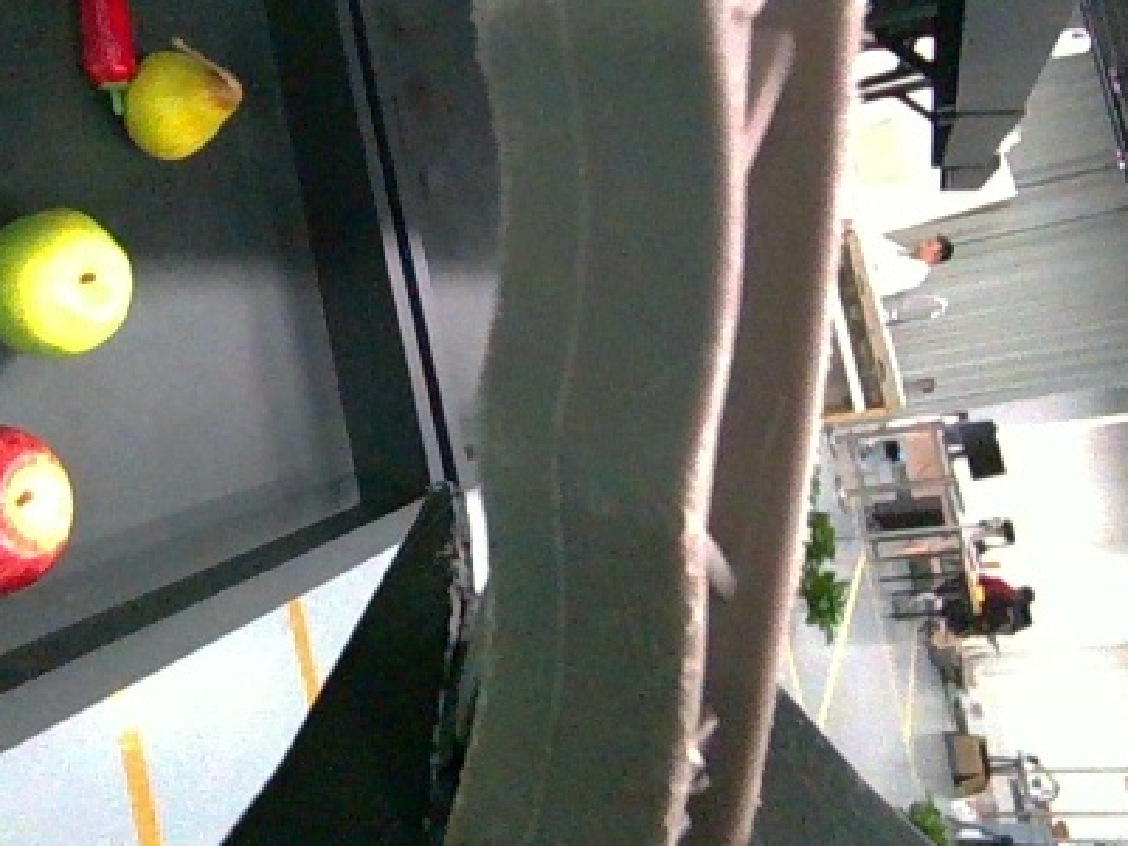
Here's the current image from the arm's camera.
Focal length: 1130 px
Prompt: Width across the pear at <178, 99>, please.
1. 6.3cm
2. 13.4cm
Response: 1. 6.3cm

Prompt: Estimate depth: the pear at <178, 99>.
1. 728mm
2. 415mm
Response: 1. 728mm

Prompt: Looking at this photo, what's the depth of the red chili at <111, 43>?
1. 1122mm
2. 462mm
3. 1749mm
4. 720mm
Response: 4. 720mm

